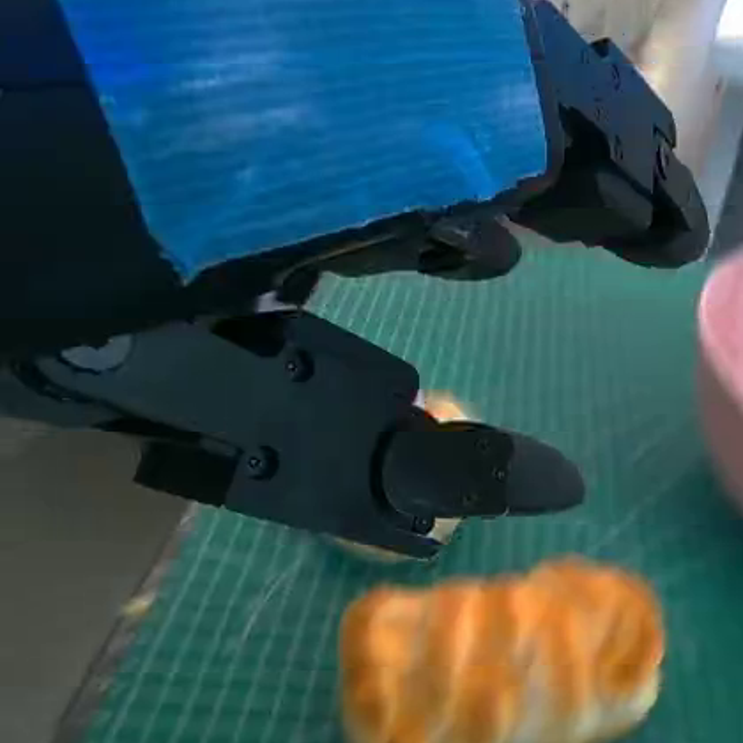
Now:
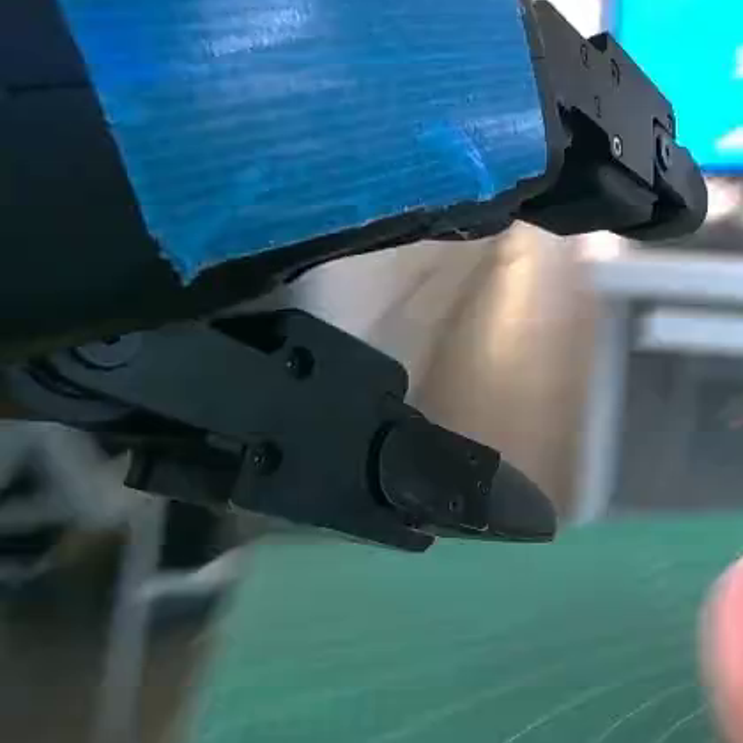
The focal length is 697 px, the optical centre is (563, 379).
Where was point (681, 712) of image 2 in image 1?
[694, 397]
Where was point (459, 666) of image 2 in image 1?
[516, 333]
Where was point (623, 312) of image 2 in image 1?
out of view
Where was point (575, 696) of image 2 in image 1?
[607, 370]
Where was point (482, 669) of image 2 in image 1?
[535, 339]
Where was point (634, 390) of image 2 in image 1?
[742, 195]
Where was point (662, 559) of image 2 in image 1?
hidden
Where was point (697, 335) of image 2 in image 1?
out of view
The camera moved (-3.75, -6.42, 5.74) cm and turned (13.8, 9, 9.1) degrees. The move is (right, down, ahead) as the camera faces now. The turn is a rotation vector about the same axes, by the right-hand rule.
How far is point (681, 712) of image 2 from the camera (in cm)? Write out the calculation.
Match in image 1: (694, 397)
Lens distortion: small
With the camera's turn undone = (694, 397) rotated by (-13.8, -9, -9.1) degrees = (600, 554)
Disparity in y = 554 - 712 = -158 px
Pixels from centre = 554 - 379 = 175 px
Depth = (focal length · move down - pixels from centre · move ahead) / disparity = (697 · (-6.42) - 175 · 5.74) / (-158) = (-4474.74 - 1004.5) / (-158) = -5479.24 / (-158) = 34.7 cm
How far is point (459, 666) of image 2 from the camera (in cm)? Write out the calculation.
Match in image 1: (516, 333)
Lens distortion: small
With the camera's turn undone = (516, 333) rotated by (-13.8, -9, -9.1) degrees = (409, 520)
Disparity in y = 520 - 666 = -146 px
Pixels from centre = 520 - 379 = 141 px
Depth = (focal length · move down - pixels from centre · move ahead) / disparity = (697 · (-6.42) - 141 · 5.74) / (-146) = (-4474.74 - 809.34) / (-146) = -5284.08 / (-146) = 36.2 cm
